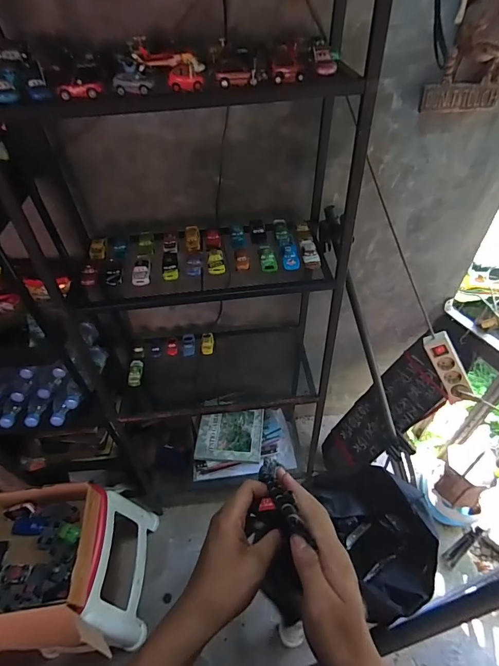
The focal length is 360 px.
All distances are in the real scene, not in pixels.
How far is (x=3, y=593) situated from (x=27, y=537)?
124 mm

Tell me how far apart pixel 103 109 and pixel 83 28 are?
0.236m

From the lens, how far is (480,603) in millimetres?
671

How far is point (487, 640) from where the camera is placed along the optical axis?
1.160m

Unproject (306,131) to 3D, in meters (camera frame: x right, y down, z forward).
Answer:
(0.121, -0.430, 0.772)

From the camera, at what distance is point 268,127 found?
781 mm

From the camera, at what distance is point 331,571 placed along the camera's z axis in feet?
1.021

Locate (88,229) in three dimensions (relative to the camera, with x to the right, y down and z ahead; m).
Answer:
(-0.405, -0.260, 0.907)

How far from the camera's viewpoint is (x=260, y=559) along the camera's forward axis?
1.107 feet

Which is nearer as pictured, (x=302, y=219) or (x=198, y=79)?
(x=198, y=79)

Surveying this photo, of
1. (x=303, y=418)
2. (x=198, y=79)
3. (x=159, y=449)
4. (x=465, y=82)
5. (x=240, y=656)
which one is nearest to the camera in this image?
(x=198, y=79)

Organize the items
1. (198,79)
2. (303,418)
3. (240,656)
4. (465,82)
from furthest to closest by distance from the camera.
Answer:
(303,418) → (240,656) → (465,82) → (198,79)

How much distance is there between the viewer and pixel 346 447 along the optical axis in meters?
1.518

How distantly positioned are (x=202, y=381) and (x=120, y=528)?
620 millimetres

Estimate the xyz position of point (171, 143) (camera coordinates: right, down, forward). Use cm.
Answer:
(-17.3, -42.1, 80.2)

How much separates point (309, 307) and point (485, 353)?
0.579 m

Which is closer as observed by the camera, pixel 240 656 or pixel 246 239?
pixel 246 239

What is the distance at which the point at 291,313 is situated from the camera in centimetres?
116.9

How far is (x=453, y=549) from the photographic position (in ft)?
4.141

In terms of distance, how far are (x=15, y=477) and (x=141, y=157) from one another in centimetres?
108.2

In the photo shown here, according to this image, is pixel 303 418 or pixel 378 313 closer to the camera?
pixel 378 313

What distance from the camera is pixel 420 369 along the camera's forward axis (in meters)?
1.323

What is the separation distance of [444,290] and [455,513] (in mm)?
854
